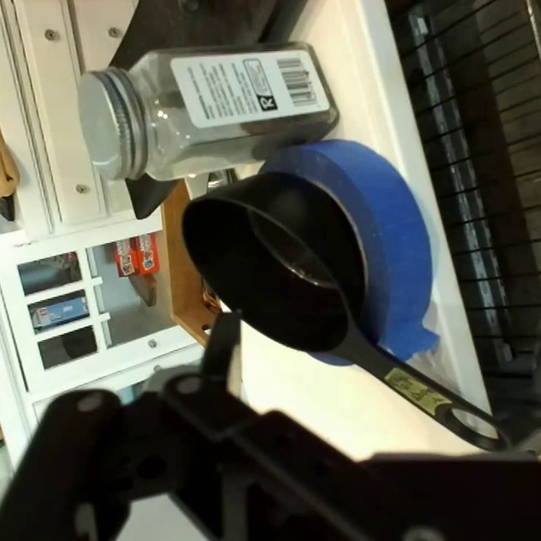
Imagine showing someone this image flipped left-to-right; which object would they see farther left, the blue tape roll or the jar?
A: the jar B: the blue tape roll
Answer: B
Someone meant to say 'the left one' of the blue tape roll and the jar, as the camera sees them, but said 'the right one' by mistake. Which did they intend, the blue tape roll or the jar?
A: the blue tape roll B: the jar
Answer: B
